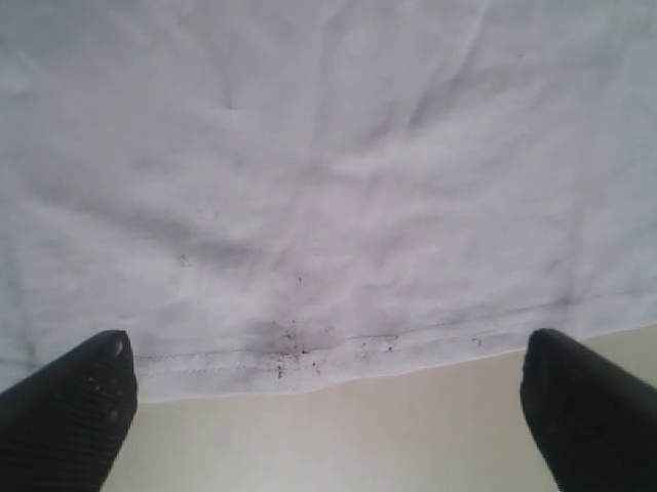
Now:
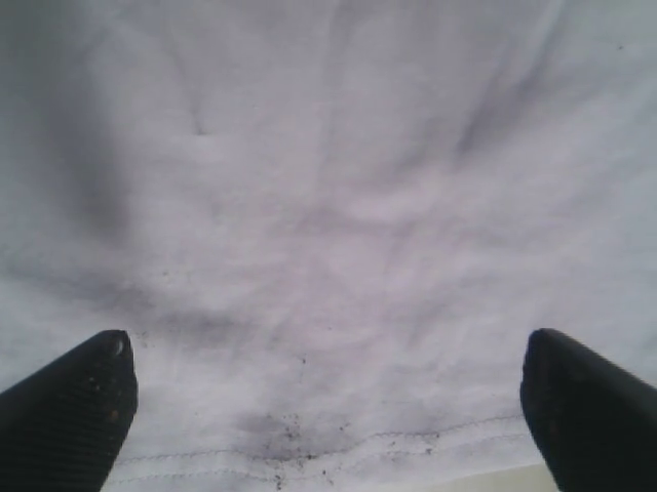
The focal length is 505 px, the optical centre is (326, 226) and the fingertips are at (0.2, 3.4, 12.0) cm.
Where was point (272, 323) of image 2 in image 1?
[277, 250]
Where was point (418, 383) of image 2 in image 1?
[382, 297]
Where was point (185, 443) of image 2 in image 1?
[209, 343]
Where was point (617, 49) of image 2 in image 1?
[518, 57]
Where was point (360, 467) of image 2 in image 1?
[340, 361]
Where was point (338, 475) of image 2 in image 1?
[324, 366]
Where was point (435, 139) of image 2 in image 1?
[394, 117]
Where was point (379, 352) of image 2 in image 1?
[354, 273]
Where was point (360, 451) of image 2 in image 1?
[340, 349]
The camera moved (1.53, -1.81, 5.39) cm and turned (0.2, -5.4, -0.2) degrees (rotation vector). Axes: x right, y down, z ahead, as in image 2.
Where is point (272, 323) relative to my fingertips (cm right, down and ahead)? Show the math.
In image 1: (277, 250)
Lens distortion: small
Without the rotation = (277, 250) rotated by (-0.2, 5.4, 0.2) degrees = (325, 252)
Parallax in y = 252 - 323 = -71 px
Pixels from centre = 252 - 226 = 26 px
Depth = (focal length × move down - pixels from centre × move ahead) / parallax = (505 × (-1.81) - 26 × 5.39) / (-71) = (-914.05 - 140.14) / (-71) = -1054.19 / (-71) = 14.8 cm
Right of the camera = (x - centre x) × depth / focal length = (272 - 326) × 14.8 / 505 = -1.6 cm
Down from the camera = (y - centre y) × depth / focal length = (323 - 226) × 14.8 / 505 = 2.8 cm
Offset = (right, down, depth) - fingertips = (-1.6, 2.8, 14.8) - (0.2, 3.4, 12.0) = (-1.8, -0.6, 2.8) cm
Between the fingers? no
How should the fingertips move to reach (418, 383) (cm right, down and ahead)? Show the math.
In image 1: (382, 297)
Lens distortion: small
Without the rotation = (382, 297) rotated by (-0.2, 5.4, 0.2) degrees = (431, 300)
Parallax in y = 300 - 383 = -83 px
Pixels from centre = 300 - 226 = 74 px
Depth = (focal length × move down - pixels from centre × move ahead) / parallax = (505 × (-1.81) - 74 × 5.39) / (-83) = (-914.05 - 398.86) / (-83) = -1312.91 / (-83) = 15.8 cm
Right of the camera = (x - centre x) × depth / focal length = (418 - 326) × 15.8 / 505 = 2.9 cm
Down from the camera = (y - centre y) × depth / focal length = (383 - 226) × 15.8 / 505 = 4.9 cm
Offset = (right, down, depth) - fingertips = (2.9, 4.9, 15.8) - (0.2, 3.4, 12.0) = (2.7, 1.5, 3.8) cm
Between the fingers? no
